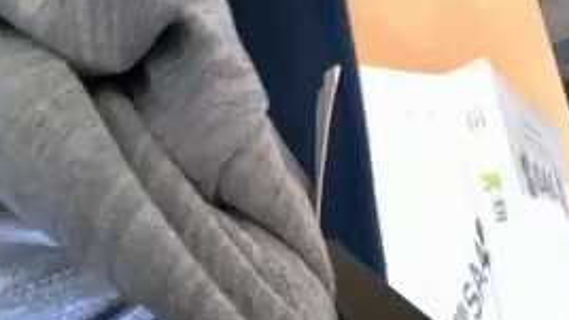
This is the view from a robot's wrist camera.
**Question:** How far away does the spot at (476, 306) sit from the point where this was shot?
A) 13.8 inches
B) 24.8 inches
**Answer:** B

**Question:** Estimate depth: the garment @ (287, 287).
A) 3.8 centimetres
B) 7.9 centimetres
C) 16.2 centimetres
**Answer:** B

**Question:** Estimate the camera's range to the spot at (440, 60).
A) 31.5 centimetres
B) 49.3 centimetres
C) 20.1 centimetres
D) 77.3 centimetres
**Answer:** D

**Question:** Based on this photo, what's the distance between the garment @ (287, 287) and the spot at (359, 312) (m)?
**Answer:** 0.009 metres

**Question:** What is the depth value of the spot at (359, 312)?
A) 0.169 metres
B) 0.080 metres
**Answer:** B

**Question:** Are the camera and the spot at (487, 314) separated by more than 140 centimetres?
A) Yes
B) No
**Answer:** B

